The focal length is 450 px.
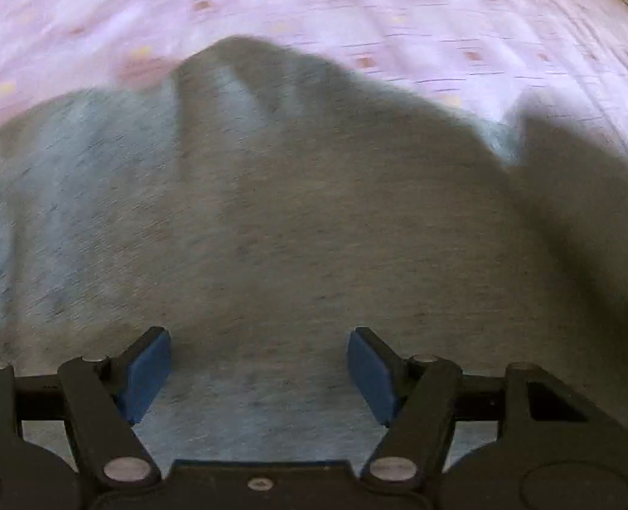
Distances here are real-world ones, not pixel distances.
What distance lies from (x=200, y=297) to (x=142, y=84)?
13.7cm

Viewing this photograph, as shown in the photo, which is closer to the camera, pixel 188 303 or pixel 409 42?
pixel 188 303

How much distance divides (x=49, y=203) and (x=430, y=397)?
144 millimetres

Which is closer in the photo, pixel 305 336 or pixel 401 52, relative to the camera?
pixel 305 336

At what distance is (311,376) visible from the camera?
140mm

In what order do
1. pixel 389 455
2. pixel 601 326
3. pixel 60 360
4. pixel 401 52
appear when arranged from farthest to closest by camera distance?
pixel 401 52, pixel 601 326, pixel 60 360, pixel 389 455

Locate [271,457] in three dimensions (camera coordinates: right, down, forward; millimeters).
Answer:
(-12, 62, 126)

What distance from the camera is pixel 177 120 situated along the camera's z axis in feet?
0.562

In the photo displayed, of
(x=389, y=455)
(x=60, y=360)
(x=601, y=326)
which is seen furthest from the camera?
(x=601, y=326)

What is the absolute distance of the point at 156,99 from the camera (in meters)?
0.175

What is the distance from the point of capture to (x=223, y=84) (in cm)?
18.1

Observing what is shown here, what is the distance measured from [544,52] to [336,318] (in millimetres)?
304

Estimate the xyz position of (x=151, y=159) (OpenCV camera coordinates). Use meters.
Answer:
(-0.062, -0.037, 0.161)

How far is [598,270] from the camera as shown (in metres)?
0.170

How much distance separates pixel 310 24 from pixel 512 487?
279 mm

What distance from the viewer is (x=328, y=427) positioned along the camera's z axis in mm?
134

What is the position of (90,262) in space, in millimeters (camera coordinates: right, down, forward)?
(-76, 3, 141)

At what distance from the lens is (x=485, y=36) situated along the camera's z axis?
29.8 centimetres

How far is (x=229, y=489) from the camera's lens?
57mm

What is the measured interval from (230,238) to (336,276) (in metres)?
0.039

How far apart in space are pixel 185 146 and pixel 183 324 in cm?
7.1

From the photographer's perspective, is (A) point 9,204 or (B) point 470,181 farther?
(B) point 470,181

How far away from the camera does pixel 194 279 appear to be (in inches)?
5.76
